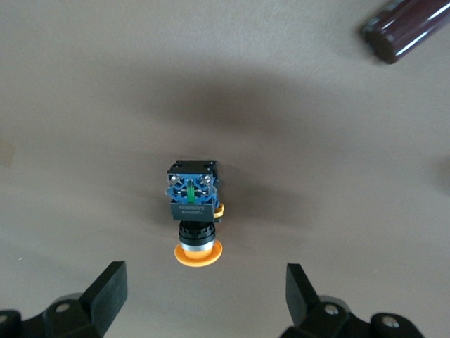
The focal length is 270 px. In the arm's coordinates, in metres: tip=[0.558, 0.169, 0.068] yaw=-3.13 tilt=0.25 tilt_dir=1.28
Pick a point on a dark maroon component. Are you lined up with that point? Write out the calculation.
Dark maroon component: pixel (411, 29)
Spot straight below the gripper: (217, 224)
Gap right in the image ≈ 0.112 m
Gap up in the image ≈ 0.133 m
Image right, in the arm's axes = (cos(yaw), sin(yaw)) = (cos(-3.13), sin(-3.13)) = (-1.000, -0.012)
Image up, in the arm's axes = (-sin(yaw), cos(yaw)) = (0.012, -1.000)
Move = gap right × image right + gap up × image up = 0.112 × (-1.000, -0.012) + 0.133 × (0.012, -1.000) = (-0.110, -0.134) m
New position = tip + move = (0.558, 0.169) + (-0.110, -0.134) = (0.448, 0.035) m
Length of the move = √((-0.110)² + (-0.134)²) = 0.173 m
Lined up (within 0.02 m)? 0.173 ≥ 0.02, so no
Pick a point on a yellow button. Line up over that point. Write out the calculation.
Yellow button: pixel (193, 213)
Spot straight below the gripper: (217, 224)
Gap right in the image ≈ -0.017 m
Gap up in the image ≈ 0.012 m
Image right, in the arm's axes = (cos(yaw), sin(yaw)) = (cos(-3.13), sin(-3.13)) = (-1.000, -0.012)
Image up, in the arm's axes = (-sin(yaw), cos(yaw)) = (0.012, -1.000)
Move = gap right × image right + gap up × image up = -0.017 × (-1.000, -0.012) + 0.012 × (0.012, -1.000) = (0.017, -0.012) m
New position = tip + move = (0.558, 0.169) + (0.017, -0.012) = (0.575, 0.157) m
Length of the move = √(0.017² + (-0.012)²) = 0.021 m
Lined up already (within 0.02 m)? 0.021 ≥ 0.02, so no
